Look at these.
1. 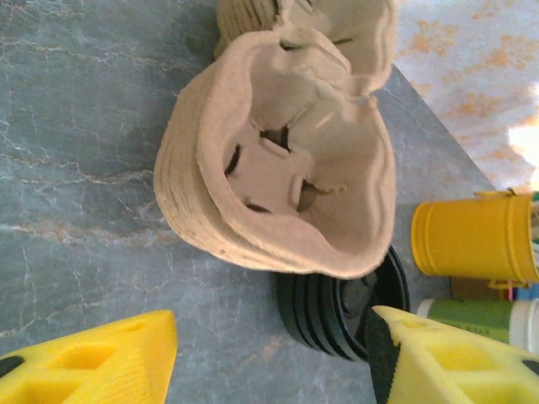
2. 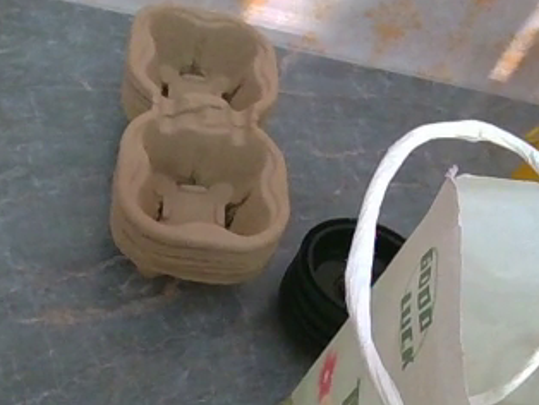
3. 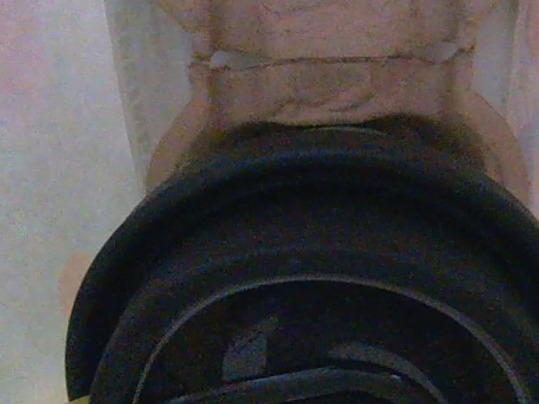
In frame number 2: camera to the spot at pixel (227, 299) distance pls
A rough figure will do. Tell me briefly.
Looks like 46 cm.
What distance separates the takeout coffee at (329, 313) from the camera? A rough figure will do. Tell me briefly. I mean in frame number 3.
Roughly 8 cm.
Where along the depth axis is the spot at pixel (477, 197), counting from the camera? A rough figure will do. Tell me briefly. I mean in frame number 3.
Approximately 8 cm.
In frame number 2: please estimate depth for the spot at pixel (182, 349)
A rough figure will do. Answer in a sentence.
It's about 43 cm away.
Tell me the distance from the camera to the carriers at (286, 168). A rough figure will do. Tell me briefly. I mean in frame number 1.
Close to 19 cm.
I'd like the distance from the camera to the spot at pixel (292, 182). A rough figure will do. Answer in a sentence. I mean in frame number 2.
It's roughly 54 cm from the lens.
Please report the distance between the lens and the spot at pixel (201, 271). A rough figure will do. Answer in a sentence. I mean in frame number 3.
It's 7 cm away.
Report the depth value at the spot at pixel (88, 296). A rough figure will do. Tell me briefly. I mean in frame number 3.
Depth: 9 cm.
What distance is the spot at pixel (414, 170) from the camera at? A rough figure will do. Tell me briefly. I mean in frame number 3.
8 cm, roughly.
